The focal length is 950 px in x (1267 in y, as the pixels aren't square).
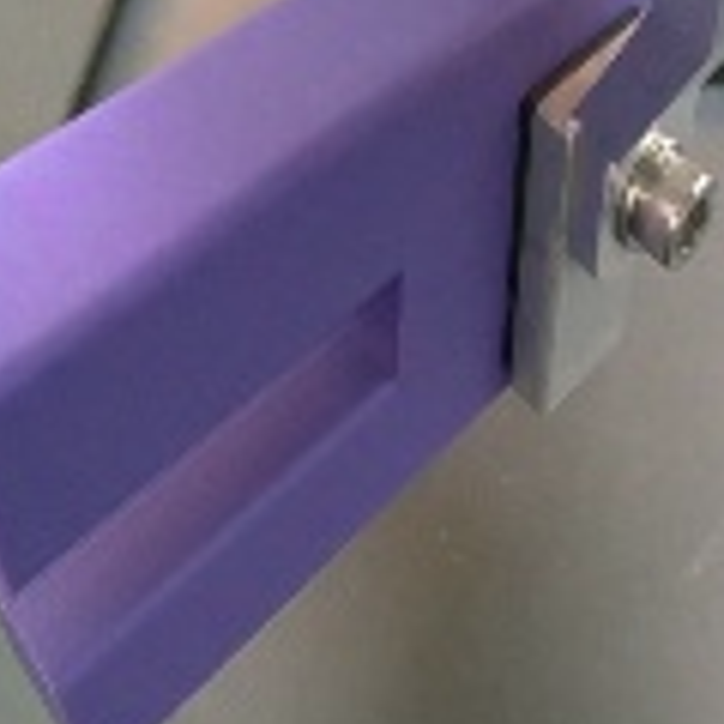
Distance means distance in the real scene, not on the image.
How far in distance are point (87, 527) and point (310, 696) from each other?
0.337 ft

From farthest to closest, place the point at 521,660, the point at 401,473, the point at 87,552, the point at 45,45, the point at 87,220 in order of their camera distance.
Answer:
the point at 45,45
the point at 521,660
the point at 401,473
the point at 87,552
the point at 87,220

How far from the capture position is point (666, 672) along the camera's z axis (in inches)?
7.31

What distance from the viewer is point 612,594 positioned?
19.5 cm

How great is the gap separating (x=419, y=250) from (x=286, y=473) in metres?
0.027

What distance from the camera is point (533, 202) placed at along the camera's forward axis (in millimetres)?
130

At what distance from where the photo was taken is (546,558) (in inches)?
7.94

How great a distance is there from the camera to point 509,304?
14.1cm

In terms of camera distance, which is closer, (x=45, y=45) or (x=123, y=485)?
(x=123, y=485)

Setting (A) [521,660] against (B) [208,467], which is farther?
(A) [521,660]

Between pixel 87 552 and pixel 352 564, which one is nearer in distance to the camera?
pixel 87 552

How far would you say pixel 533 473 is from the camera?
0.696ft

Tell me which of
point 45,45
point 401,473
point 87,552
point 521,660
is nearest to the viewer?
point 87,552

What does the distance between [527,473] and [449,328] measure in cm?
8.6

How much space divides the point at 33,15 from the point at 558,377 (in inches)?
7.73

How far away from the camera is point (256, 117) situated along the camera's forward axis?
0.105 m

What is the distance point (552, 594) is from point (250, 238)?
0.392 feet

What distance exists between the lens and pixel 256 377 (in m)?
0.110

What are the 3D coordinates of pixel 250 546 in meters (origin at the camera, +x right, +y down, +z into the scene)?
(-0.014, 0.018, 0.123)

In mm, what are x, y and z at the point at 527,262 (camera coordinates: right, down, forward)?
(24, -11, 136)

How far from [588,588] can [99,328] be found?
13.4 centimetres

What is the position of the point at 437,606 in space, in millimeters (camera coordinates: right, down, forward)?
(16, 39, 200)

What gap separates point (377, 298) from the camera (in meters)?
0.127
